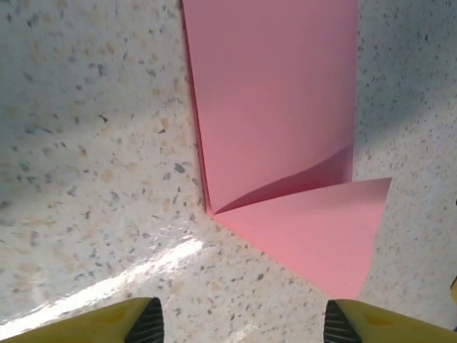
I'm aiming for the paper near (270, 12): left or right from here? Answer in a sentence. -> To bring the tool in line with the paper near (270, 12), nudge it right.
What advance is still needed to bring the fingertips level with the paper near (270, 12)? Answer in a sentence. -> The approach depth from the fingertips to the paper near (270, 12) is about 105 millimetres.
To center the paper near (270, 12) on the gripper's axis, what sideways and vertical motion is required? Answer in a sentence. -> To center the paper near (270, 12) on the tool axis, the gripper moves 10 millimetres right and 61 millimetres up.
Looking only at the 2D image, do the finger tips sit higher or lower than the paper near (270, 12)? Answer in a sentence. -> In the 2D image, the finger tips appear lower than the paper near (270, 12).
